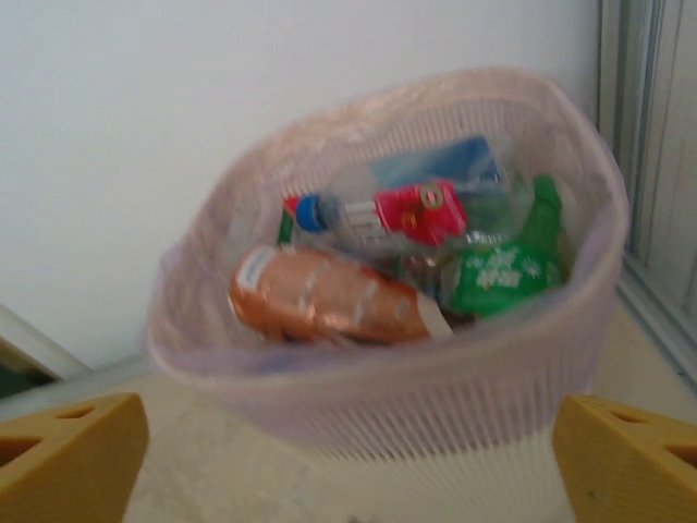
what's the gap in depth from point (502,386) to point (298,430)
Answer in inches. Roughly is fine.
1 inch
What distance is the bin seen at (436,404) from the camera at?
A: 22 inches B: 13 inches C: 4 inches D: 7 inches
D: 7 inches
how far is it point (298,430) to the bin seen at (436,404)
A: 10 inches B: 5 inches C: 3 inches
C: 3 inches
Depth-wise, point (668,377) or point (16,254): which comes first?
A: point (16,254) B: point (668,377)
B: point (668,377)
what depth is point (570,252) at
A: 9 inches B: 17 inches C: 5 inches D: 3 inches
A: 9 inches
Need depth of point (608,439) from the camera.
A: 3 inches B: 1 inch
A: 3 inches
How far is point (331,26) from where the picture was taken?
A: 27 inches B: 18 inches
B: 18 inches
